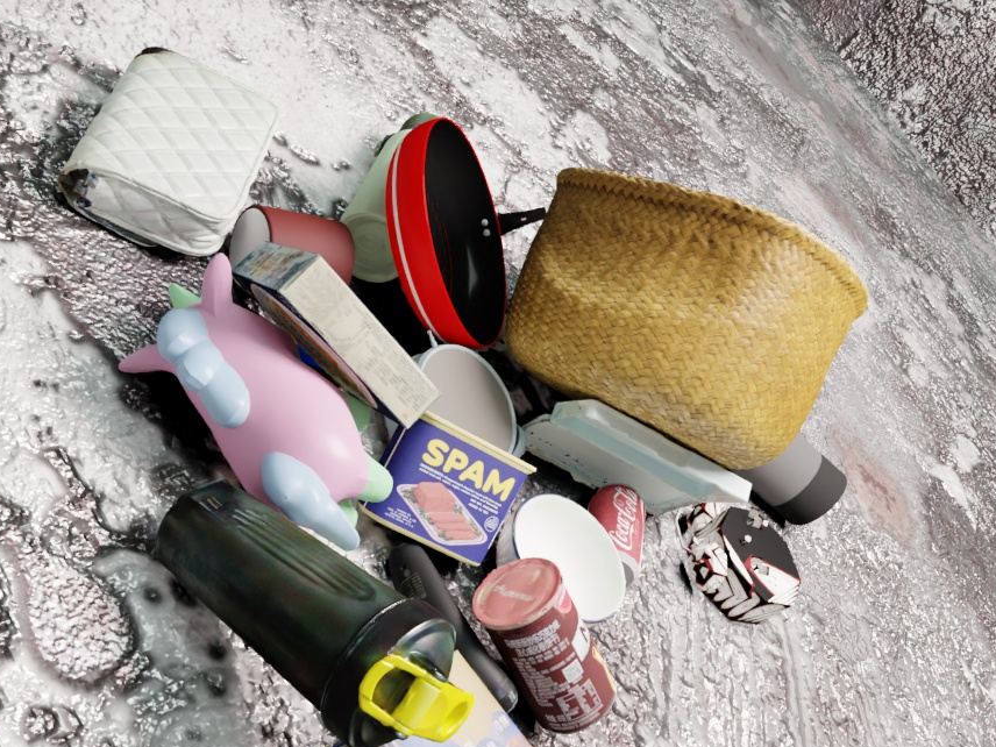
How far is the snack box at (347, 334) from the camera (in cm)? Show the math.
Opposite edges: (256, 247), (418, 419)
Actual size across the view ~ 18.1 cm
Apparent size = sqrt((418 - 256)**2 + (419 - 247)**2) = 236 px
Focal length ~ 1070 px
Depth = focal length * actual size / apparent size = 1070 * 18.1 / 236 = 82.1 cm
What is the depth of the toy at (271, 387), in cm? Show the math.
Opposite edges: (173, 306), (376, 502)
Actual size across the view ~ 20.3 cm
Apparent size = sqrt((376 - 173)**2 + (502 - 306)**2) = 282 px
Depth = focal length * actual size / apparent size = 1070 * 20.3 / 282 = 77.0 cm
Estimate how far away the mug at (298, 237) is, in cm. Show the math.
Opposite edges: (230, 233), (354, 252)
Actual size across the view ~ 10.8 cm
Apparent size = sqrt((354 - 230)**2 + (252 - 233)**2) = 125 px
Depth = focal length * actual size / apparent size = 1070 * 10.8 / 125 = 92.4 cm
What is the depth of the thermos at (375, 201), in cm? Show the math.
Opposite edges: (412, 115), (372, 282)
Actual size across the view ~ 17.1 cm
Apparent size = sqrt((412 - 372)**2 + (282 - 115)**2) = 172 px
Depth = focal length * actual size / apparent size = 1070 * 17.1 / 172 = 106.4 cm
